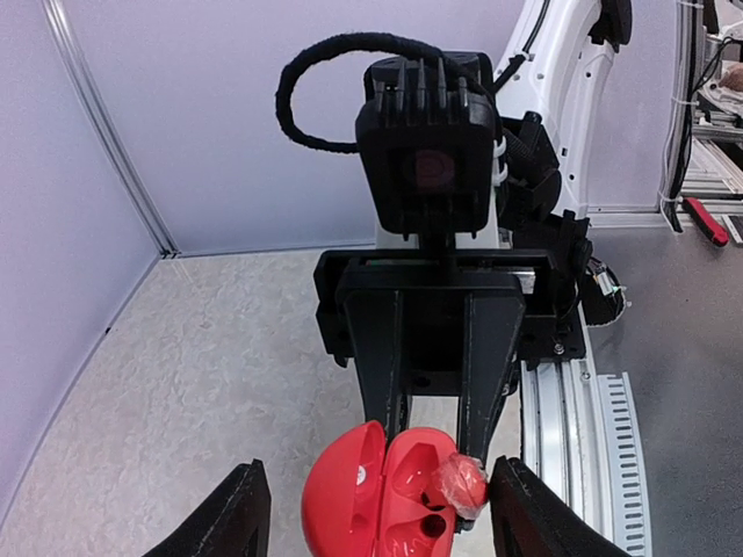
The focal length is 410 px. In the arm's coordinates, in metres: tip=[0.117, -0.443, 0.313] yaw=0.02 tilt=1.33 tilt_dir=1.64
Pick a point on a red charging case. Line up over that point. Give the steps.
Red charging case: pixel (365, 510)
Spot straight below the gripper: (380, 487)
Offset right in the picture: about -0.005 m
Offset up in the picture: about -0.006 m
Picture right, in the arm's axes = (cos(yaw), sin(yaw)) = (cos(0.02), sin(0.02)) = (1.000, 0.020)
Picture up, in the arm's axes = (-sin(yaw), cos(yaw)) = (-0.020, 1.000)
Move = offset right * picture right + offset up * picture up = -0.005 * (1.000, 0.020) + (-0.006) * (-0.020, 1.000) = (-0.005, -0.006) m
Target = tip + move = (0.117, -0.443) + (-0.005, -0.006) = (0.112, -0.449) m
Distance to move = sqrt((-0.005)^2 + (-0.006)^2) = 0.008 m
Lined up to begin with (within 0.02 m)? 0.008 < 0.02, so yes
